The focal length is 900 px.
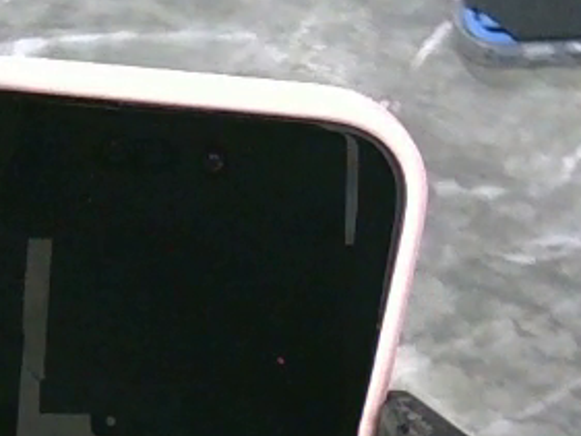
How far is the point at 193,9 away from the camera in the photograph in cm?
29.4

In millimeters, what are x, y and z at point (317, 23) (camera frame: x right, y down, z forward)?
(7, -59, 283)

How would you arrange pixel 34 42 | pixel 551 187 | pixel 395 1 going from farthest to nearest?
pixel 34 42, pixel 395 1, pixel 551 187

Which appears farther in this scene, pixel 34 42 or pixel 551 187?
pixel 34 42

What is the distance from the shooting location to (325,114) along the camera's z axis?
12.2 cm

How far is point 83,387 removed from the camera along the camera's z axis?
0.429 feet

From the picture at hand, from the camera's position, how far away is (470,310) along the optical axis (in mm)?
243

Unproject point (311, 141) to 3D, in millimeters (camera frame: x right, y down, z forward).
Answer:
(2, -10, 124)

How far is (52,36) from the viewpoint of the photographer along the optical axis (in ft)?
1.00

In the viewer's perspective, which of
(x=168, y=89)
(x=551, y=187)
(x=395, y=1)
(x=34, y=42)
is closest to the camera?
(x=168, y=89)

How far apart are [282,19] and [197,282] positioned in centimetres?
17.4

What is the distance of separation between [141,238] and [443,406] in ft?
0.44

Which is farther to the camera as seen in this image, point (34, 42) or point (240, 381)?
point (34, 42)

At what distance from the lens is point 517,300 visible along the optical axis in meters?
0.24

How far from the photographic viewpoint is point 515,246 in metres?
0.25

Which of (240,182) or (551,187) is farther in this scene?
(551,187)

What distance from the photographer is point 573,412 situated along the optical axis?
229 mm

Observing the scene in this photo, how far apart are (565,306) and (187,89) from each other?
0.15m

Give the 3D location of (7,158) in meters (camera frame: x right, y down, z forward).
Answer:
(-0.039, -0.008, 0.121)

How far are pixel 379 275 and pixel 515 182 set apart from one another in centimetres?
13.3

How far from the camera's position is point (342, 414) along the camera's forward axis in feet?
0.44

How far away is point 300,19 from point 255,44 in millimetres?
16

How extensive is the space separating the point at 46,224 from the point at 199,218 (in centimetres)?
2.2
